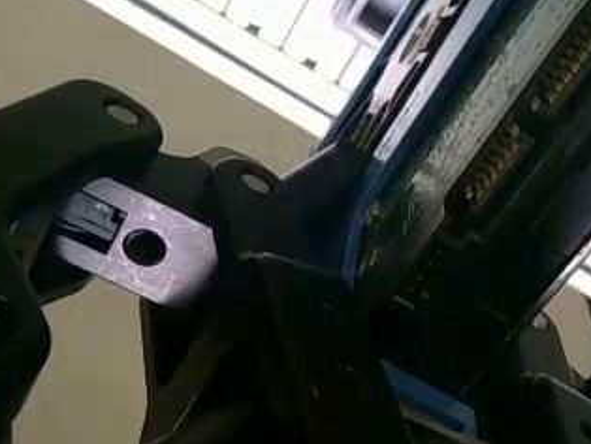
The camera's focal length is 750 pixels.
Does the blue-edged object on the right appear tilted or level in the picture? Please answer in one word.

Tilted

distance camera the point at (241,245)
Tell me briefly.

102 mm.

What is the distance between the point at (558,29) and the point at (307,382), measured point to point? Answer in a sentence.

That's roughly 59 mm.

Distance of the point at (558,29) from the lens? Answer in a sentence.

The depth is 100 mm.

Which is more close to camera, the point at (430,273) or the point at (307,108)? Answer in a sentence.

The point at (430,273) is nearer.

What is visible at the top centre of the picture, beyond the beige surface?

A white object with thin dark lines

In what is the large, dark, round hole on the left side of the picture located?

In a silver metal plate

